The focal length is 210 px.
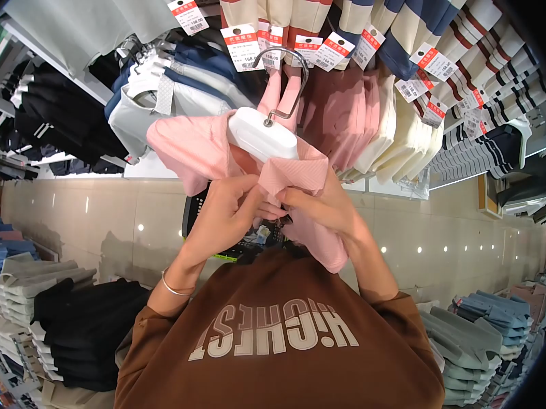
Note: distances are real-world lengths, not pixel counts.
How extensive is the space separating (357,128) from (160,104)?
523mm

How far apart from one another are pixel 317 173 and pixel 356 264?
161 millimetres

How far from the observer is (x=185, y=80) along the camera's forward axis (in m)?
0.450

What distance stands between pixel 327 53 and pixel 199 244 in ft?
1.207

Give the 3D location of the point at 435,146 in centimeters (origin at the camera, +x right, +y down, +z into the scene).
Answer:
(52.8, -18.7, 49.9)

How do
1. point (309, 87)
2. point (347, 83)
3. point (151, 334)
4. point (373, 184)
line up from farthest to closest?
1. point (373, 184)
2. point (309, 87)
3. point (347, 83)
4. point (151, 334)

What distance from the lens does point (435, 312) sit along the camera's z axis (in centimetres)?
94.0

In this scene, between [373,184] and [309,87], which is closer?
[309,87]

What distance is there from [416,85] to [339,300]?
400 millimetres

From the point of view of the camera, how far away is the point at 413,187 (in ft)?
4.360

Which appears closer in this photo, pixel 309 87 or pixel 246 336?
pixel 246 336

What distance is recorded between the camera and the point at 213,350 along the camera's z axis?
0.180 metres

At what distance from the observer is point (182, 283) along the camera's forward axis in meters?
0.259

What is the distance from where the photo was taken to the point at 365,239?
259mm

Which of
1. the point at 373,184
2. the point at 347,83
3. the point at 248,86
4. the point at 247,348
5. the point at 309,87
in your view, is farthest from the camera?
the point at 373,184

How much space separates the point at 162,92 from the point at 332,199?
0.477 m

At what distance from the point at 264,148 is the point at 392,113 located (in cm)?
44.6

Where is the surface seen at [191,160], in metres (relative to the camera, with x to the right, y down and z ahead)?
(-0.124, -0.068, 0.299)

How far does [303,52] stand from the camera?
29.9 cm

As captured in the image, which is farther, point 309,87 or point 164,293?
point 309,87

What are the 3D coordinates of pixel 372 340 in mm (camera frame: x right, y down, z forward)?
(124, 160, 190)

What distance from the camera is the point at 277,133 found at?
0.741ft

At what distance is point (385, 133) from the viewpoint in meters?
0.488
